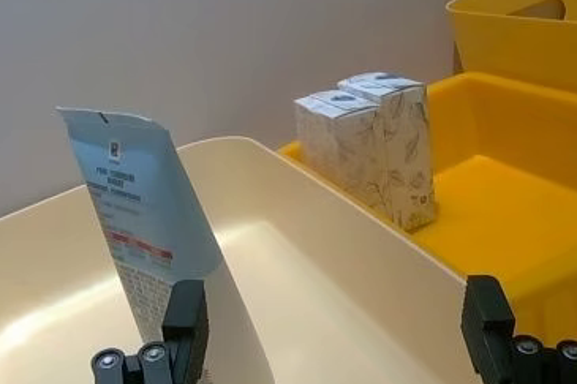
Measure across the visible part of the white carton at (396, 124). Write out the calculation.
Actual span ≈ 10.5 cm
Edge pixels: (376, 74), (434, 217)
Span in the image = √((434 - 376)² + (217 - 74)²) = 154 px
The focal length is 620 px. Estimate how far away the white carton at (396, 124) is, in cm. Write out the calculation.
Depth = focal length · actual span / span in the image = 620 · 10.5 / 154 = 42.3 cm
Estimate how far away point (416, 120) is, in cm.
39.9
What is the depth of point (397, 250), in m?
0.295
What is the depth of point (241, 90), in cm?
48.2
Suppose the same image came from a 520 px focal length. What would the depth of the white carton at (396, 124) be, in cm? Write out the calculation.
Depth = focal length · actual span / span in the image = 520 · 10.5 / 154 = 35.5 cm
